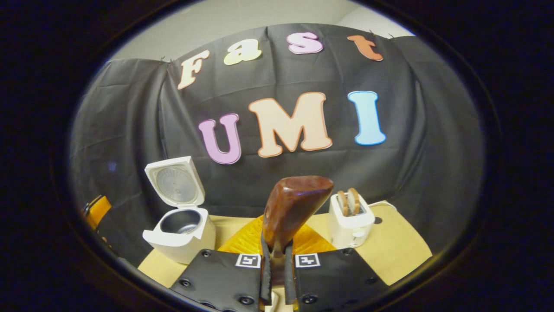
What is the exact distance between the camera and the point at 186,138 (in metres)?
0.729

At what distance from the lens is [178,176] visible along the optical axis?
1.322 ft

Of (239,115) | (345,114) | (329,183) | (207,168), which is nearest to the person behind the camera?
(329,183)

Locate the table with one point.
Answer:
(389,251)

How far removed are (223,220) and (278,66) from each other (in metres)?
0.948

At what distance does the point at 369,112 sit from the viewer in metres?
0.537

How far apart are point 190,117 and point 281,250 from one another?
0.887m

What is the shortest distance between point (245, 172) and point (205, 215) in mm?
347

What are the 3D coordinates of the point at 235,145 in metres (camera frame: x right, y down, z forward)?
(-0.219, -0.085, 0.701)

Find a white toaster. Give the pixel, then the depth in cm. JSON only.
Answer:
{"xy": [349, 221], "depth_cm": 34.9}

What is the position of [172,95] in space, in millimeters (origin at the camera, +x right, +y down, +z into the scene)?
(-731, -509, 652)

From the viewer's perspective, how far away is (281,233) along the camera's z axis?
73mm

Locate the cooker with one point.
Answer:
(181, 232)

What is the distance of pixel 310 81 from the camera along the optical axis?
0.561m

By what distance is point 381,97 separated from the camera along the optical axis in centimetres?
49.6

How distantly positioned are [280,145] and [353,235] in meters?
0.537

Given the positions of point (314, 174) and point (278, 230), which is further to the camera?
point (314, 174)

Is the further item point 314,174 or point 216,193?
point 216,193

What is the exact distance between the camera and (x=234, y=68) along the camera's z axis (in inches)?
22.90

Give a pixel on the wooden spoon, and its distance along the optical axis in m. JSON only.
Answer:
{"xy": [292, 210], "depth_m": 0.064}

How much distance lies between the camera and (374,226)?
43.0 cm
